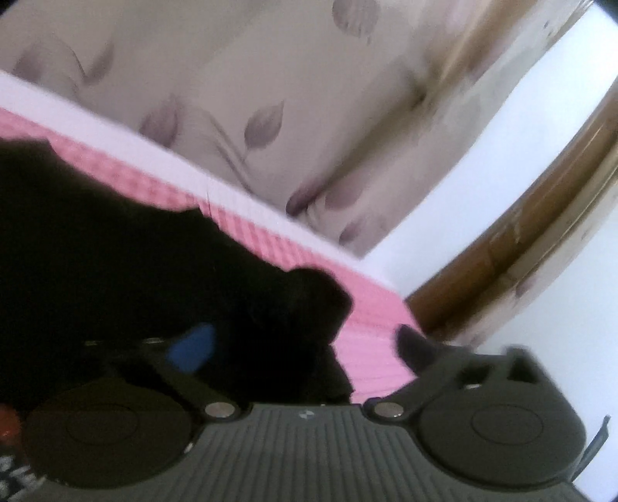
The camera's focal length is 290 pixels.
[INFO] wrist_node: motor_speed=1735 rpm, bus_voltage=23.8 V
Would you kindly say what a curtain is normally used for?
A curtain is normally hung over a window or doorway to block light or give privacy.

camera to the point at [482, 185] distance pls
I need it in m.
Roughly 0.708 metres

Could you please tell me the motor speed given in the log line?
1735 rpm

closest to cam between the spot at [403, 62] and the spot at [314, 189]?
The spot at [403, 62]

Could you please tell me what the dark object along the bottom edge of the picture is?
Part of the black gripper

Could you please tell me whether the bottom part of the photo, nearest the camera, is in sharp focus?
No, the parts nearest the camera look blurry.

